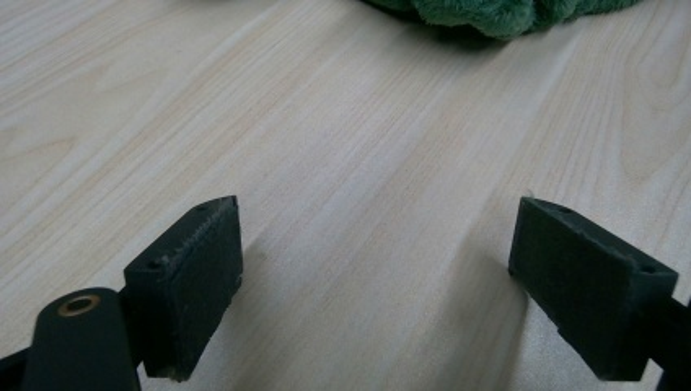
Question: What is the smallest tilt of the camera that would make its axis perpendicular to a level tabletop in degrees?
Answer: 28°

